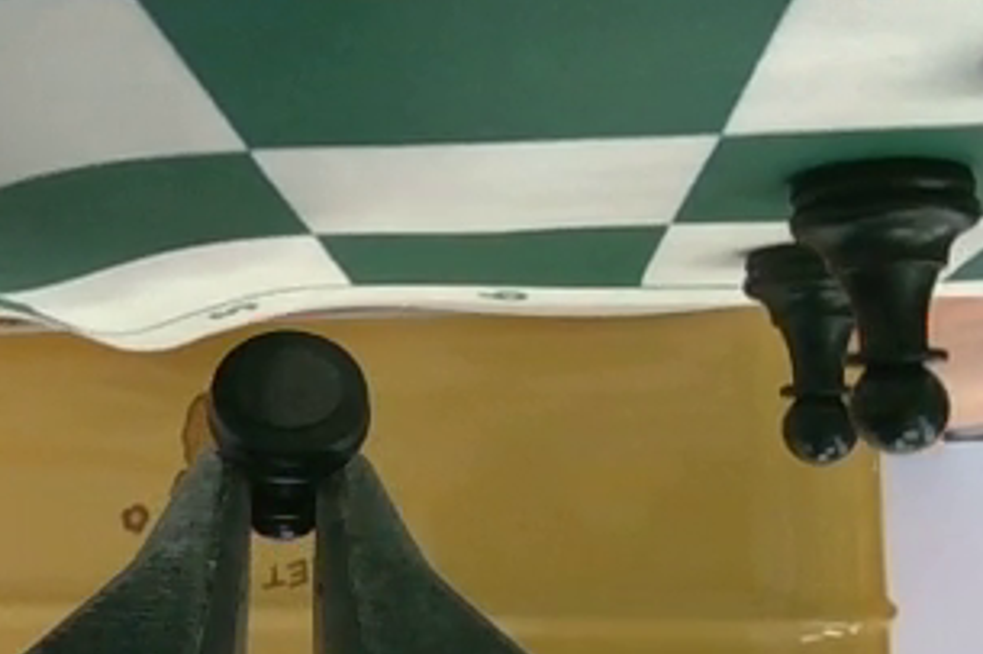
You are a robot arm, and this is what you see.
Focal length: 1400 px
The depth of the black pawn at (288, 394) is 12.9 centimeters.
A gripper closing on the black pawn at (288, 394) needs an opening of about 1.4 centimeters.
